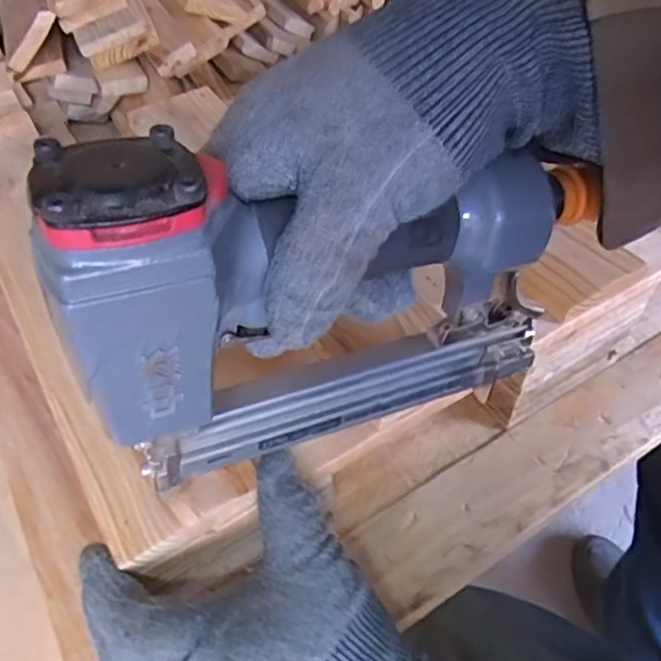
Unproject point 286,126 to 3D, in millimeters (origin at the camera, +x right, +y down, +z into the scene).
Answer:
(-14, -67, 209)

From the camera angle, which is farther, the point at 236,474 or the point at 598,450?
the point at 598,450

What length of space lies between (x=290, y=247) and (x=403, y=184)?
42 millimetres

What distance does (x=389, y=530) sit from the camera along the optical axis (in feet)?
1.408

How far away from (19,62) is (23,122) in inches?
2.52

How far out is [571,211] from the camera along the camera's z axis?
11.52 inches

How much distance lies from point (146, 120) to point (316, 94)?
1.219 feet

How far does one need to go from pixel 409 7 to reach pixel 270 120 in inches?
2.31

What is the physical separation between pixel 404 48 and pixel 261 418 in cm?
17.1

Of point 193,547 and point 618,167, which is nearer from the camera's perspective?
point 618,167

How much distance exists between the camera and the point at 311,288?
21.7 cm

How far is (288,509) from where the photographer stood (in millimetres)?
312

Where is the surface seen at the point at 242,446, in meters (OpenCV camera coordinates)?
(-0.040, 0.052, 0.296)

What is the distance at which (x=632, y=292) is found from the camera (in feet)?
1.455

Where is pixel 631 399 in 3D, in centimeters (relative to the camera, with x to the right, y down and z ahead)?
(22.9, 5.2, 50.0)

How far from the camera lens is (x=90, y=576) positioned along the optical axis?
294 mm

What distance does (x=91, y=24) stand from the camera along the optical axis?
0.655m

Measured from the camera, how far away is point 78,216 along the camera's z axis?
17.9 centimetres

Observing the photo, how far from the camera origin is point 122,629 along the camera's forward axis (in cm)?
28.2

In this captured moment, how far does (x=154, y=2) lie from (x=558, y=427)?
60.4cm

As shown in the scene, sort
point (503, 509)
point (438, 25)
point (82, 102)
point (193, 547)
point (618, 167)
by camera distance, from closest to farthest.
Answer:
1. point (438, 25)
2. point (618, 167)
3. point (193, 547)
4. point (503, 509)
5. point (82, 102)

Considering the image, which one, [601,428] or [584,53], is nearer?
[584,53]

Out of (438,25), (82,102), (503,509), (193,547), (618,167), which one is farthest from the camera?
(82,102)
